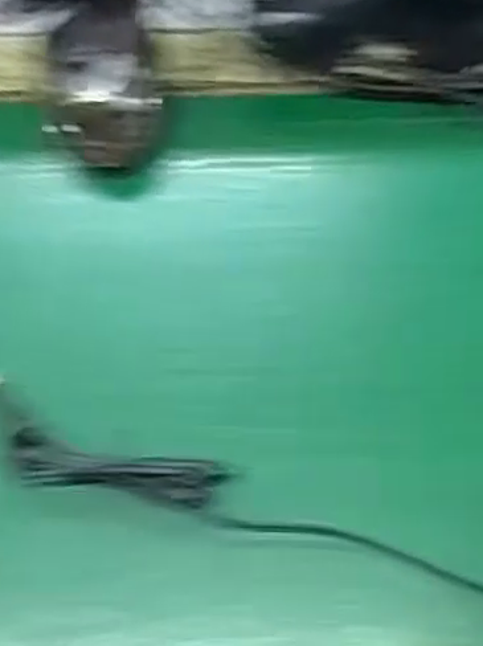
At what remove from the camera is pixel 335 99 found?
483 mm

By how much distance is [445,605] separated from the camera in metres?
0.324

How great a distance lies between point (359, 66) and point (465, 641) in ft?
1.053

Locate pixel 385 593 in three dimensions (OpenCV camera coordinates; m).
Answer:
(0.062, 0.116, 0.328)

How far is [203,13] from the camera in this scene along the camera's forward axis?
0.487m

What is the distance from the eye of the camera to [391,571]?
0.330m

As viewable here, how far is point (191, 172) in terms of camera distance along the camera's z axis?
473 mm

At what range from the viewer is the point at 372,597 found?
32.9cm

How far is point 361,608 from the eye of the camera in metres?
0.330

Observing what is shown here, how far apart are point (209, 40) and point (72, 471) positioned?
0.888ft

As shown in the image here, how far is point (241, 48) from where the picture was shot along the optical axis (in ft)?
1.566

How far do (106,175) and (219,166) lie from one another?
6.9 centimetres

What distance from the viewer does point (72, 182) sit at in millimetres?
448

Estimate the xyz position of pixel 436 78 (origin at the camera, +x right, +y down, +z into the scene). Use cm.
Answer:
(11.2, -14.0, 46.4)

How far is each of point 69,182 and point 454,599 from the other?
295mm

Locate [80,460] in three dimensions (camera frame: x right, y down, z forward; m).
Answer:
(-0.072, 0.062, 0.352)

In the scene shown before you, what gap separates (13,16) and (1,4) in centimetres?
1.1
